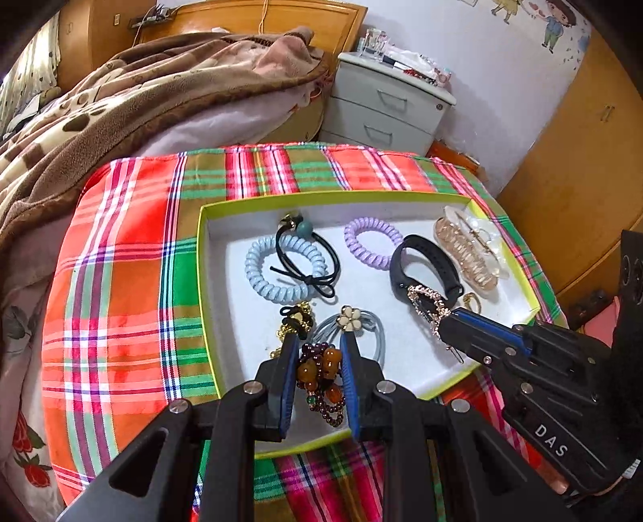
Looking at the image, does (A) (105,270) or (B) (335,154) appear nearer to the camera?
(A) (105,270)

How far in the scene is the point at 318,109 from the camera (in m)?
0.704

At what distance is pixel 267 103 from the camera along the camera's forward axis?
0.431m

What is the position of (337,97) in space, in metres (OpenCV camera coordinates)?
(0.065, -0.600, 0.672)

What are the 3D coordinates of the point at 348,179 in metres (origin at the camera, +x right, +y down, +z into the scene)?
(0.032, -0.099, 0.241)

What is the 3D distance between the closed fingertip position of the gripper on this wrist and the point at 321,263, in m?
0.060

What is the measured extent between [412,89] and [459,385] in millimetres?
819

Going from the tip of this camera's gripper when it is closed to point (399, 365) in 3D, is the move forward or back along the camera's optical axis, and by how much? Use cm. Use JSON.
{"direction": "forward", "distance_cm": 2.0}

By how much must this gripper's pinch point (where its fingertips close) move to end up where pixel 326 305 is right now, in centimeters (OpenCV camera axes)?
(0.6, -1.5, 3.2)

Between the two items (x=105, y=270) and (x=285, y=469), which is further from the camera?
(x=105, y=270)

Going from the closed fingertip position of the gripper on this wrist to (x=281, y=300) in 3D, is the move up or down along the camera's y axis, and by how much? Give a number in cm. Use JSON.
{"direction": "up", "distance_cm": 1.9}

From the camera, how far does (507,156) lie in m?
0.927

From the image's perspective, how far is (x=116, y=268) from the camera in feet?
0.447

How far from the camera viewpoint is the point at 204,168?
0.680 feet

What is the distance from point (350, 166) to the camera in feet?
0.834

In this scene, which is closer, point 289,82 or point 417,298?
point 417,298

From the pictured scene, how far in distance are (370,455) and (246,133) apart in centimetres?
53.5

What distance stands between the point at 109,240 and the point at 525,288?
38.4 centimetres

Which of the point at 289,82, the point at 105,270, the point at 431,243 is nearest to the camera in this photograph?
the point at 105,270

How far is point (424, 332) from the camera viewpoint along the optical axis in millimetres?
167

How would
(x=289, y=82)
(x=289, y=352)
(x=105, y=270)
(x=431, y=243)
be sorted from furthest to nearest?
1. (x=289, y=82)
2. (x=431, y=243)
3. (x=105, y=270)
4. (x=289, y=352)

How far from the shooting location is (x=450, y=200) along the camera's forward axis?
232 millimetres

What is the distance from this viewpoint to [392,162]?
284 mm

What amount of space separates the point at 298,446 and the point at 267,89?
565 mm

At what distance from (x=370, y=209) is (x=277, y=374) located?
16.3cm

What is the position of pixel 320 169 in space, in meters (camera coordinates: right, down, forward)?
(0.003, -0.111, 0.241)

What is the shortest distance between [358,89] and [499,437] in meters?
0.882
